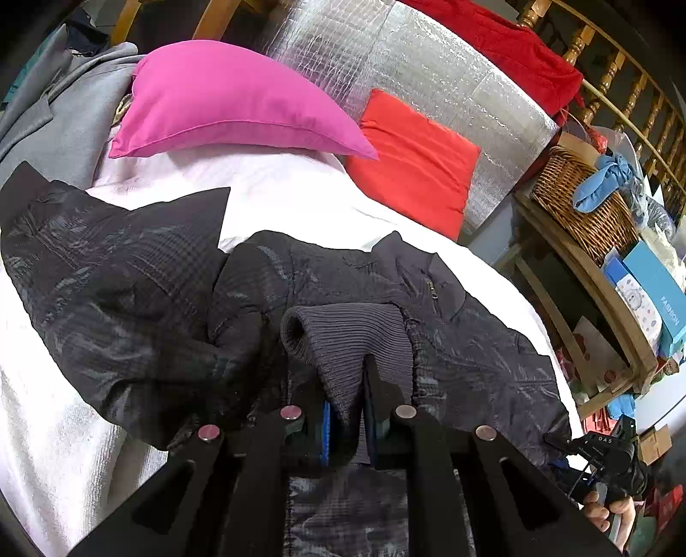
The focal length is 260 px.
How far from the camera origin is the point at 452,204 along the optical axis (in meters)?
0.678

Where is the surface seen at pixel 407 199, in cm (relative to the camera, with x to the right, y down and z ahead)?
(16.2, -24.1, 62.4)

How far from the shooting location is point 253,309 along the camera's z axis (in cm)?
18.3

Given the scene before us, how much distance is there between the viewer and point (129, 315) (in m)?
0.098

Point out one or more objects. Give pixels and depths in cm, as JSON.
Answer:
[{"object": "dark jacket", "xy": [129, 290], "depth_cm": 10.4}, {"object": "pink pillow", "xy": [223, 103], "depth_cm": 21.3}, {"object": "white bedspread", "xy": [300, 202], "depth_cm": 37.6}]

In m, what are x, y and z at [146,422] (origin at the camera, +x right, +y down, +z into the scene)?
(-0.089, 0.058, 0.084)

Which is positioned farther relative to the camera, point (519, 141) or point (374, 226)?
point (519, 141)

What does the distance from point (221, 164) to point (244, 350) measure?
0.308 meters

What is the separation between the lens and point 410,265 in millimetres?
371

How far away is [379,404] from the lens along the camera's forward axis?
0.084 m

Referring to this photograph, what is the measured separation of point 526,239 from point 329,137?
97.7 centimetres

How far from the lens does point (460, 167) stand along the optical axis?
2.236ft

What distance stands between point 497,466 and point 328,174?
44.5 cm

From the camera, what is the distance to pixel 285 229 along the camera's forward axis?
344 millimetres

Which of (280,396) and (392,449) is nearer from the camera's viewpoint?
(392,449)

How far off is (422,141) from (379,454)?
30.87 inches

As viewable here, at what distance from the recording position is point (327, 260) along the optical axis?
0.940ft

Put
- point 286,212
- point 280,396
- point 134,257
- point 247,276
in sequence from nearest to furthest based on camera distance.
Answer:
point 134,257
point 280,396
point 247,276
point 286,212
